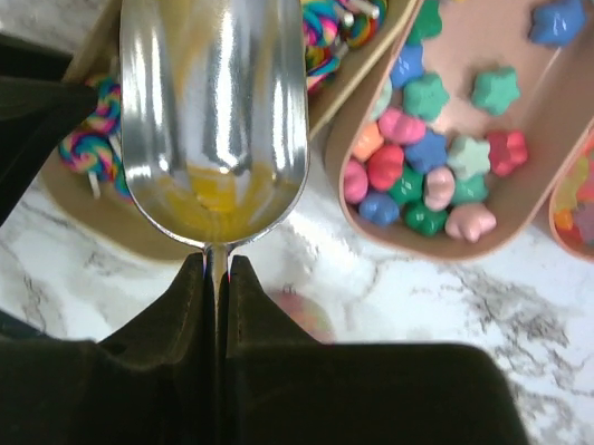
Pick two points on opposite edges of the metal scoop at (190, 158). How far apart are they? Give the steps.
Physical span: about 5.5 cm
Opposite edges: (123, 161), (307, 155)
Span in the image = sqrt((307 - 123)^2 + (161 - 155)^2) = 184 px
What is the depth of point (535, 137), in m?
0.22
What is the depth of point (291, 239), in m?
0.26
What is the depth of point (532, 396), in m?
0.32
